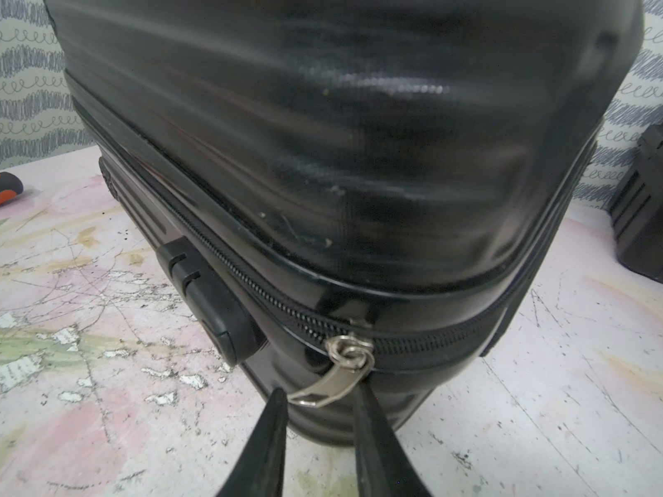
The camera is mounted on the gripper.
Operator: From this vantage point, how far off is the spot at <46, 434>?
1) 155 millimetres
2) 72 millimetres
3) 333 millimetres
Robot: 1)
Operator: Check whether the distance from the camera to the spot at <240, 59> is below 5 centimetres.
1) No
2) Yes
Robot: 1)
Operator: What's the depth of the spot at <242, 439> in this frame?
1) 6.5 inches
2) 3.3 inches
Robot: 1)
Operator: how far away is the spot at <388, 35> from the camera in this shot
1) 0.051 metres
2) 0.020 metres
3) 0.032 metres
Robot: 1)
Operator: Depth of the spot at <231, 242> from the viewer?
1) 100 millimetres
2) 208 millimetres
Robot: 1)
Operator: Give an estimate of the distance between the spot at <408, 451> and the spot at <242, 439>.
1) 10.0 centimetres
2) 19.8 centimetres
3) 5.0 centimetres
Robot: 1)
